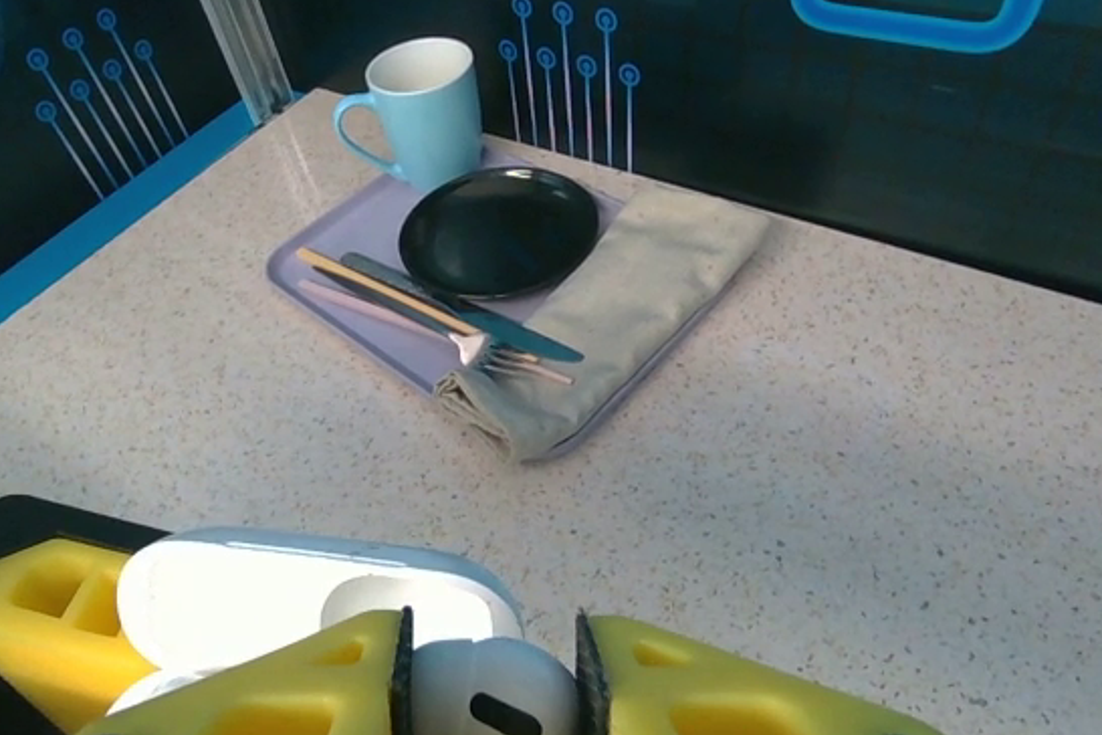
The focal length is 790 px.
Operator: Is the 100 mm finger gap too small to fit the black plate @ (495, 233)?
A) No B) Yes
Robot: B
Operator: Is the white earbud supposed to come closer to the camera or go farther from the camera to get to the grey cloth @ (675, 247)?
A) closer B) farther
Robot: B
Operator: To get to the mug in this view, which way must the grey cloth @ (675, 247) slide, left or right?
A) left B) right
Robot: A
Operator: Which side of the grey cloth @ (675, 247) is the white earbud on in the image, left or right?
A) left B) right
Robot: A
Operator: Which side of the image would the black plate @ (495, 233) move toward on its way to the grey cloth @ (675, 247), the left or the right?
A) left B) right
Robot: B
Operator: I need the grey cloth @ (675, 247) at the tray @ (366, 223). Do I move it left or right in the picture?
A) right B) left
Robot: B
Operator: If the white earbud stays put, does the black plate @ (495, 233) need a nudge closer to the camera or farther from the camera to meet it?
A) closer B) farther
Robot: A
